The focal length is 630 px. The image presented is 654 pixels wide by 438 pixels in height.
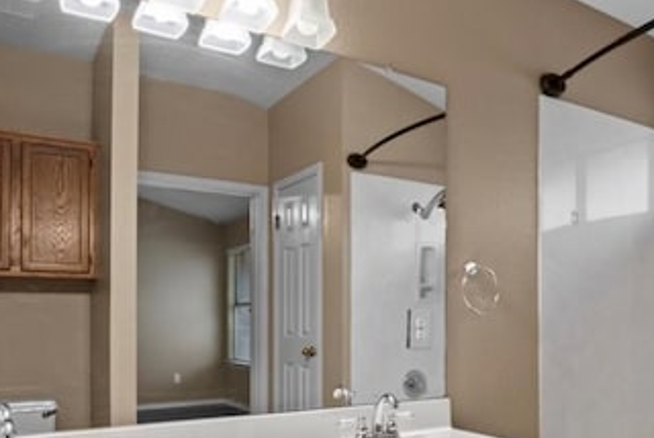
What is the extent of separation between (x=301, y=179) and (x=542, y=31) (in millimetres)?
1392

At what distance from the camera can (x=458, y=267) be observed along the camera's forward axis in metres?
2.42

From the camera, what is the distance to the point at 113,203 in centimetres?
188

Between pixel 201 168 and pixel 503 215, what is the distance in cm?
123

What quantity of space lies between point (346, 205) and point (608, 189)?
1453mm

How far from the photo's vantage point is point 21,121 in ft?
5.88

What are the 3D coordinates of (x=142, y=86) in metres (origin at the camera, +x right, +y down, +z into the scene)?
(-0.52, -0.37, 1.99)

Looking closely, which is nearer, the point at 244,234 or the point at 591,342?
the point at 244,234

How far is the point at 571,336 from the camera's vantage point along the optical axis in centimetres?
271

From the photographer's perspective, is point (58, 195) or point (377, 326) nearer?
point (58, 195)

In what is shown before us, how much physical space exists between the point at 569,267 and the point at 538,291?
0.23 metres

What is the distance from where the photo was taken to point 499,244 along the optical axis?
8.36 ft

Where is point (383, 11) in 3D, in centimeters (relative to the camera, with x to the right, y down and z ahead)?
(22, -74, 241)

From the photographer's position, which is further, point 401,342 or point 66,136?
point 401,342

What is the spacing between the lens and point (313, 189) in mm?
2186

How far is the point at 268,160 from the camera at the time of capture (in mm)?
2130

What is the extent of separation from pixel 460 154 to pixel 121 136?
49.0 inches

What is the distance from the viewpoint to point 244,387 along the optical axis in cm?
197

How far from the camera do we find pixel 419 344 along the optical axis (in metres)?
2.32

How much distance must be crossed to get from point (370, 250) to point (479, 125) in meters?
0.73

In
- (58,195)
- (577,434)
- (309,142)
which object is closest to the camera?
(58,195)

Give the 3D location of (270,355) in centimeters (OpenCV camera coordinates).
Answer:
(-17, 44, 204)

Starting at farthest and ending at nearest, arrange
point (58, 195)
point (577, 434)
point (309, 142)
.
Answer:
1. point (577, 434)
2. point (309, 142)
3. point (58, 195)
